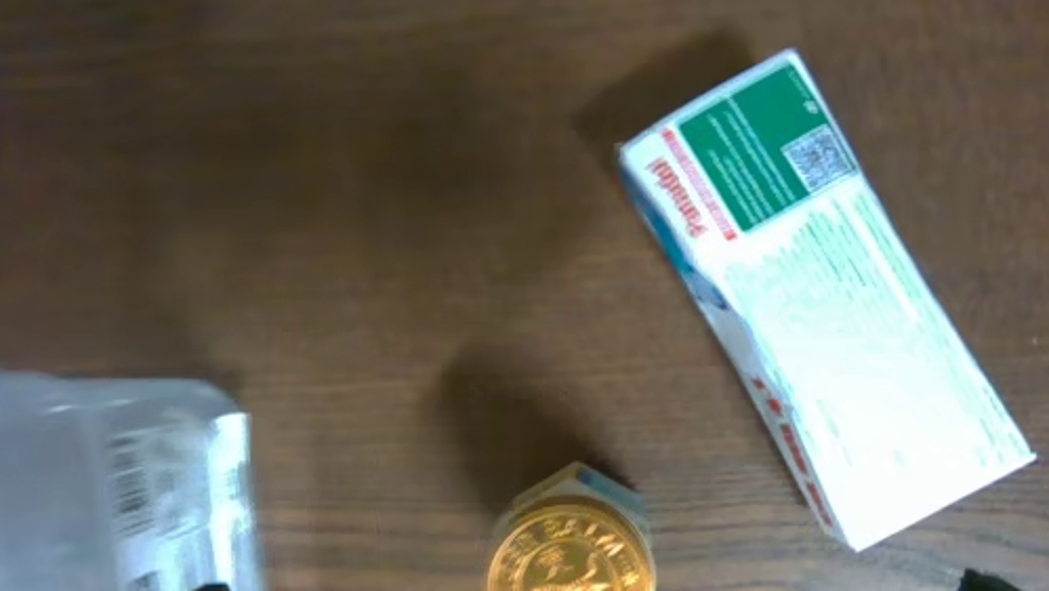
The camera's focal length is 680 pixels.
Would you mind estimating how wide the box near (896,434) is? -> ~5.1 cm
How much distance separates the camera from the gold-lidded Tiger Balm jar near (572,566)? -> ~15.7 cm
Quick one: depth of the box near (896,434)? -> ~16.9 cm
